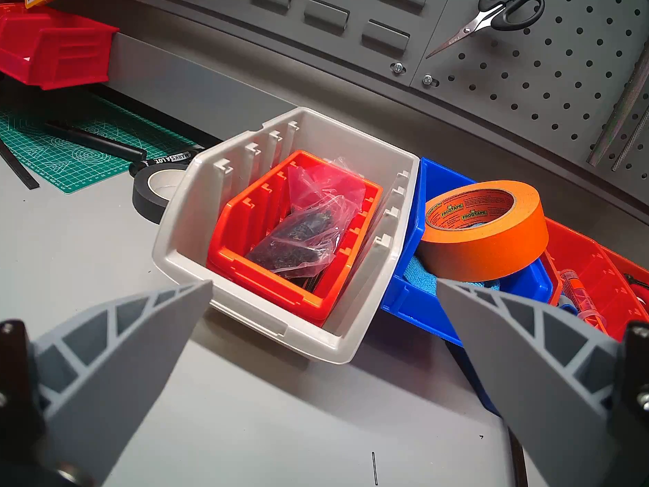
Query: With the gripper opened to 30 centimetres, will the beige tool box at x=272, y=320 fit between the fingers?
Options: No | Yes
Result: Yes
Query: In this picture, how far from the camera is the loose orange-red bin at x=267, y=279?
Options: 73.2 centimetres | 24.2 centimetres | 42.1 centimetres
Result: 24.2 centimetres
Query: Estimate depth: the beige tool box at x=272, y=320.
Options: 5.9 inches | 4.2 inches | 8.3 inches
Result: 8.3 inches
